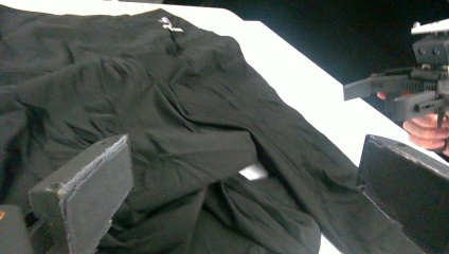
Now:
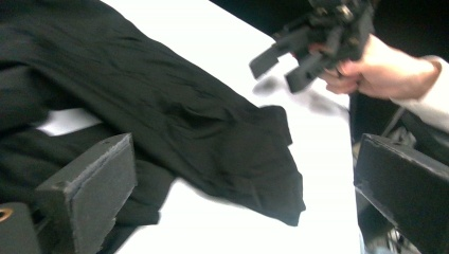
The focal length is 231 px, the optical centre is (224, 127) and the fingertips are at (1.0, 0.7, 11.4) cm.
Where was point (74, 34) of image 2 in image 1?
[239, 95]
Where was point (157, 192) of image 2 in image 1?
[315, 242]
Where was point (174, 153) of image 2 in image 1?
[324, 213]
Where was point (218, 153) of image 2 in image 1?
[351, 220]
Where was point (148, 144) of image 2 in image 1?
[308, 201]
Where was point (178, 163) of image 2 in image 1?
[326, 222]
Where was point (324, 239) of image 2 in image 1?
out of view
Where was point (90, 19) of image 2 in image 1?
[246, 82]
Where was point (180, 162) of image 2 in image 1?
[327, 222]
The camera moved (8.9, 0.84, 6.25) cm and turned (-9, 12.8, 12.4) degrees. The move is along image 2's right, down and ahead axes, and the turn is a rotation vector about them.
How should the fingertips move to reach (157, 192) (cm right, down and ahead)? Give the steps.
In image 1: (315, 242)
Lens distortion: small
Corrected for the turn = (315, 242) rotated by (9, -12.8, -12.4) degrees = (272, 180)
Disparity in x = 272 − 157 = 115 px
Pixels from centre = 272 − 224 = 48 px
Depth = (focal length × move right − pixels from centre × move ahead) / disparity = (231 × 8.9 − 48 × 6.25) / 115 = (2055.9 − 300) / 115 = 1755.9 / 115 = 15.3 cm
Right of the camera = (x − centre x) × depth / focal length = (157 − 224) × 15.3 / 231 = -4.4 cm
Down from the camera = (y − centre y) × depth / focal length = (192 − 127) × 15.3 / 231 = 4.3 cm
From the fingertips = (right, down, depth) − fingertips = (-4.4, 4.3, 15.3) − (1.0, 0.7, 11.4) = (-5.4, 3.6, 3.9) cm
Between the fingers? no
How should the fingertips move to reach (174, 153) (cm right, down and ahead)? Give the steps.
In image 1: (324, 213)
Lens distortion: small
Corrected for the turn = (324, 213) rotated by (9, -12.8, -12.4) degrees = (275, 154)
Disparity in x = 275 − 174 = 101 px
Pixels from centre = 275 − 224 = 51 px
Depth = (focal length × move right − pixels from centre × move ahead) / disparity = (231 × 8.9 − 51 × 6.25) / 101 = (2055.9 − 318.75) / 101 = 1737.15 / 101 = 17.2 cm
Right of the camera = (x − centre x) × depth / focal length = (174 − 224) × 17.2 / 231 = -3.7 cm
Down from the camera = (y − centre y) × depth / focal length = (153 − 127) × 17.2 / 231 = 1.9 cm
From the fingertips = (right, down, depth) − fingertips = (-3.7, 1.9, 17.2) − (1.0, 0.7, 11.4) = (-4.7, 1.2, 5.8) cm
Between the fingers? no
